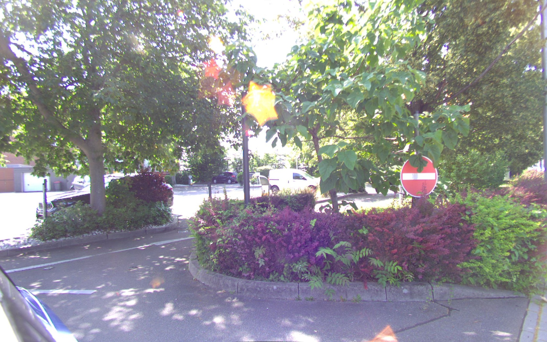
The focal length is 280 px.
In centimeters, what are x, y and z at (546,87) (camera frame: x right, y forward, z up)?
(579, 594, 168)

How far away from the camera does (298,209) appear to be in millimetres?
7558

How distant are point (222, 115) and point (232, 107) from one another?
2059mm

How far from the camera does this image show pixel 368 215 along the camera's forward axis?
8039 millimetres

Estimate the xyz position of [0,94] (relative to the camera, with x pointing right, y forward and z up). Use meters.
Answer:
(-7.66, 8.11, 2.09)

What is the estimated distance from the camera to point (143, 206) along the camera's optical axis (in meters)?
9.38

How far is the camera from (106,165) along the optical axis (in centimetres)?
1095

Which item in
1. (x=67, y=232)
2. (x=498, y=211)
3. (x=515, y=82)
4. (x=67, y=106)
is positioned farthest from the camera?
(x=67, y=106)

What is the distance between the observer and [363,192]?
60.9 ft

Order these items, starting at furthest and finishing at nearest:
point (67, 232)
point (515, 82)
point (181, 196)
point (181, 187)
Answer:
point (181, 187) > point (181, 196) > point (67, 232) > point (515, 82)

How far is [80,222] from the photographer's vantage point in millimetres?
7610

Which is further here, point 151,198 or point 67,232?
point 151,198

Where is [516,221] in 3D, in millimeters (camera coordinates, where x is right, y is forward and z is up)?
(2540, 2926, -512)

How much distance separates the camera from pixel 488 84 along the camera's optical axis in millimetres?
6159

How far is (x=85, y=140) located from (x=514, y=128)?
35.1ft

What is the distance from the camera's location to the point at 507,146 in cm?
649

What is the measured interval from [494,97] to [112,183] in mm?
10496

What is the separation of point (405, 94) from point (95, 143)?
8.33 metres

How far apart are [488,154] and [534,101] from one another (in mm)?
1453

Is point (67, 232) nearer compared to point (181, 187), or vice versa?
point (67, 232)

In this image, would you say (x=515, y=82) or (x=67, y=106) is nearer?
(x=515, y=82)

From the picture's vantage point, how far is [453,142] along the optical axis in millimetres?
3861

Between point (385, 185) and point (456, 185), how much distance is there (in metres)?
0.96
